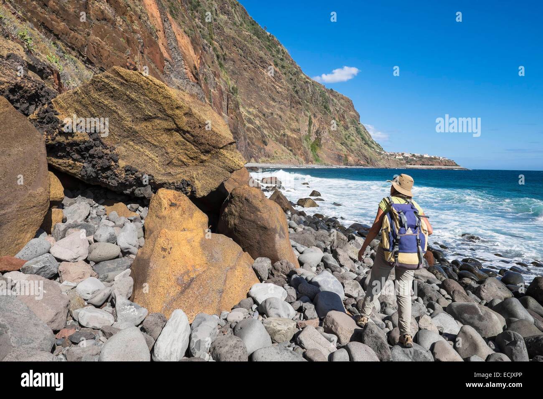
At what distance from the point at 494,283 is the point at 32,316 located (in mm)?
8051

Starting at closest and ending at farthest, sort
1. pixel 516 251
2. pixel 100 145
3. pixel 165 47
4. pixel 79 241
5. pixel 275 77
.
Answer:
pixel 79 241, pixel 100 145, pixel 516 251, pixel 165 47, pixel 275 77

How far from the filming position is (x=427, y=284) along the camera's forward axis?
5.72 meters

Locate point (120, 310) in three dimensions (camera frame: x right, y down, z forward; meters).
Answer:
(-1.78, 1.31, 3.39)

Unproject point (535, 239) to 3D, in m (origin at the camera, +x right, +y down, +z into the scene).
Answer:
(9.89, 1.49, 10.79)

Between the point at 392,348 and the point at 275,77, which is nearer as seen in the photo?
the point at 392,348

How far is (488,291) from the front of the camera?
5.99 meters

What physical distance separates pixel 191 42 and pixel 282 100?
4148cm

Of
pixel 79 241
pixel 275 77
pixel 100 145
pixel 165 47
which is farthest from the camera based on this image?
pixel 275 77

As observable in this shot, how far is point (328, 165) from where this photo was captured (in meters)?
79.0

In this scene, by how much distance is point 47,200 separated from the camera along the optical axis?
13.8 feet

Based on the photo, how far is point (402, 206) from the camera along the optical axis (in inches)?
129

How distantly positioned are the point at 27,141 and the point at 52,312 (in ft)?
8.74

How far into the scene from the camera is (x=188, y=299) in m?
3.78

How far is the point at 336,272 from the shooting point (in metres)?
5.74

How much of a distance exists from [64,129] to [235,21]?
7107 cm

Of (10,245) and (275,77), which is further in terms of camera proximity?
(275,77)

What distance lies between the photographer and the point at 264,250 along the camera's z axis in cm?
519

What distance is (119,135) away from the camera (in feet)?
19.0

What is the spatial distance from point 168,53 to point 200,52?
1050 cm

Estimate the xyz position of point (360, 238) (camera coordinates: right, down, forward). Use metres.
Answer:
(2.78, 1.23, 8.99)
